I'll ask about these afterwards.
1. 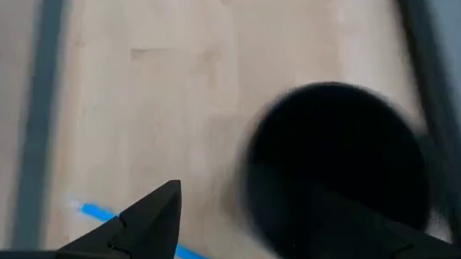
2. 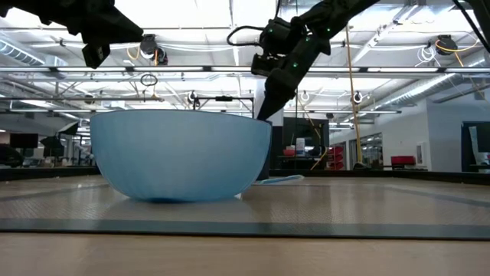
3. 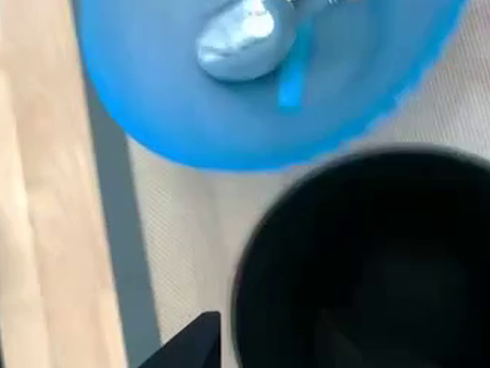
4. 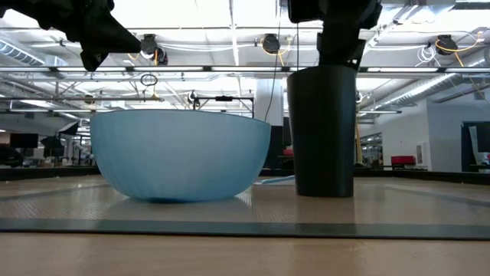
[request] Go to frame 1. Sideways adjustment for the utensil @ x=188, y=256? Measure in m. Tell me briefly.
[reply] About 0.025 m to the left, I think.
